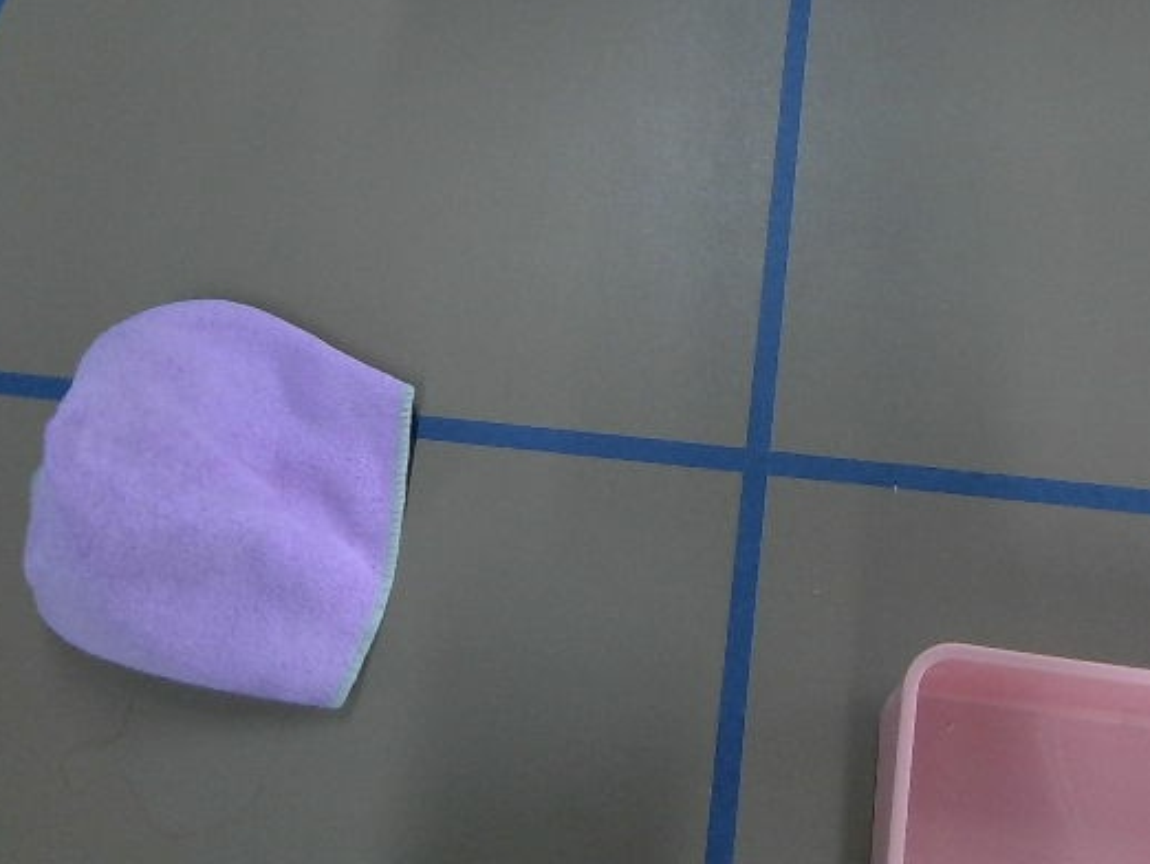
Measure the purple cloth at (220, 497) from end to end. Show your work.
Actual span ≈ 14.5 cm
Edge pixels: (175, 680), (266, 316)
Apparent span = √((266 − 175)² + (680 − 316)²) = 375 px
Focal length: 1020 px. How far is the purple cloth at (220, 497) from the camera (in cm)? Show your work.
Distance = focal length × actual span ÷ apparent span = 1020 × 14.5 ÷ 375 = 39.4 cm
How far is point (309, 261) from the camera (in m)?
0.454
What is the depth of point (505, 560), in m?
0.407
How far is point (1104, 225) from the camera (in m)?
0.451
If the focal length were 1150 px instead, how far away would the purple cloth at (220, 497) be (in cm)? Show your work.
Distance = focal length × actual span ÷ apparent span = 1150 × 14.5 ÷ 375 = 44.5 cm
